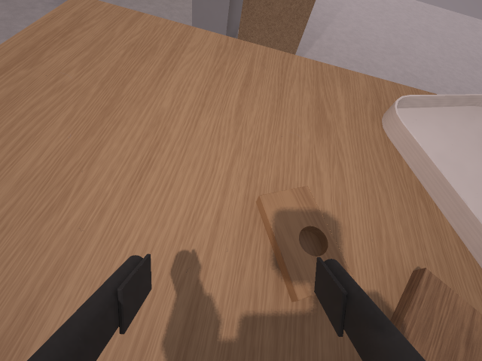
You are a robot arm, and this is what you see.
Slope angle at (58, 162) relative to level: 0 degrees
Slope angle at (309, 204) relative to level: 0 degrees
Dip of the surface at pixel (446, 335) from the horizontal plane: 0 degrees
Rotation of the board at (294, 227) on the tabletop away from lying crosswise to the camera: 73 degrees
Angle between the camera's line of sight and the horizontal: 57 degrees
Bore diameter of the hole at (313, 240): 23 millimetres
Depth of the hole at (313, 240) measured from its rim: 10 millimetres
